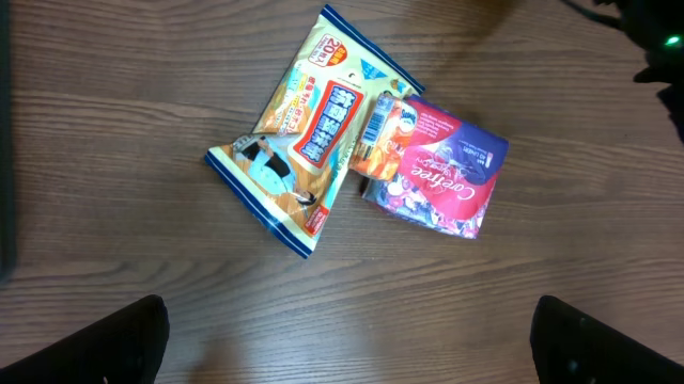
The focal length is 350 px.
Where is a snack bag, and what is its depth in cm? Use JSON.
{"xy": [281, 166], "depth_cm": 33.4}
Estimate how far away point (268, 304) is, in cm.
38.7
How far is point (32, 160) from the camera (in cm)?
32.3
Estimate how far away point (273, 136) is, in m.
0.348
